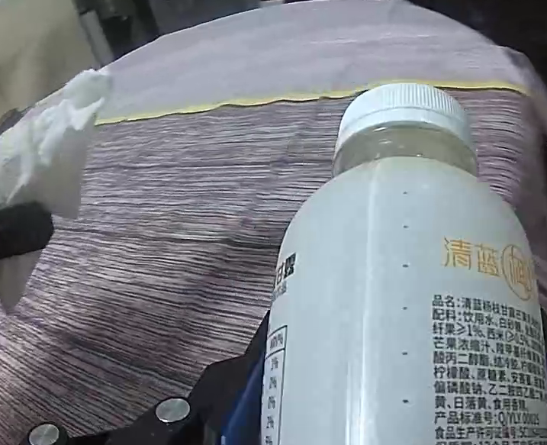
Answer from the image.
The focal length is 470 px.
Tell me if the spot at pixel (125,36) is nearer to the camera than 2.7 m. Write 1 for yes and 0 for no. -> 1
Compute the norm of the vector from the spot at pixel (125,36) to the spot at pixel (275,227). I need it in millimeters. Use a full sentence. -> Taking depth into account, the spot at pixel (125,36) and the spot at pixel (275,227) are 1064 mm apart.
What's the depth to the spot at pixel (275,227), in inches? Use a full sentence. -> Measured from the camera, the spot at pixel (275,227) is 10.3 in away.
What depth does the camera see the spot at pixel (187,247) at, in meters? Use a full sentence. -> The range from the camera to the spot at pixel (187,247) is 0.278 m.
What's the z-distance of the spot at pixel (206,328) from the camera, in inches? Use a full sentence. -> The camera is separated from the spot at pixel (206,328) by 8.8 in.
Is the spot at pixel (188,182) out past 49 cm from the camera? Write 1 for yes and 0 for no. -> 0
